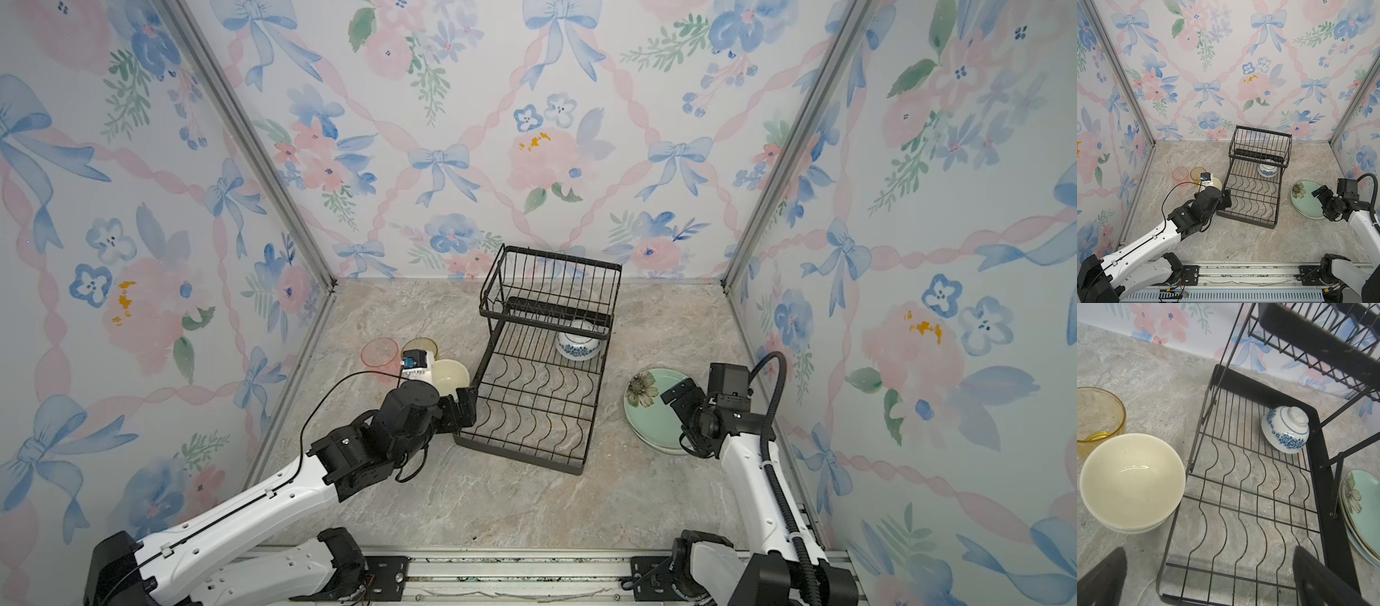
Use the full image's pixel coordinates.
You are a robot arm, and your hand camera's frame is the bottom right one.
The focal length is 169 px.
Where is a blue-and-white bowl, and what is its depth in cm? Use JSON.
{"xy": [1284, 430], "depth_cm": 35.9}
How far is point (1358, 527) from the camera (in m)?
0.353
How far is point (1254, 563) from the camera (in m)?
0.282
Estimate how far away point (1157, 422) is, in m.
0.345
